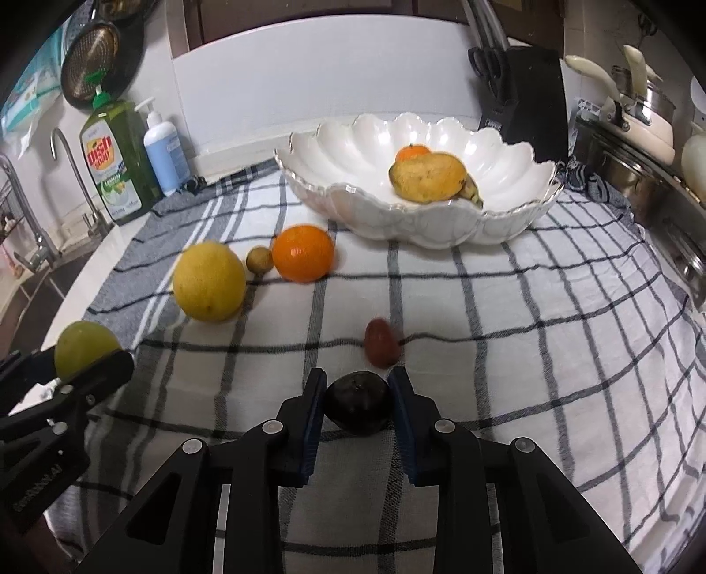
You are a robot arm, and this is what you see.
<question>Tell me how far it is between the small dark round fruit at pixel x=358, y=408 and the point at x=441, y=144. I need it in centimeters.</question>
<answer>35.4 cm</answer>
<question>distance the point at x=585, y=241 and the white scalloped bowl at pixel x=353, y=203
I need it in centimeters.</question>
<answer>27.7 cm</answer>
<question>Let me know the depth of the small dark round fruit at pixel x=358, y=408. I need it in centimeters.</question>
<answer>10.3 cm</answer>
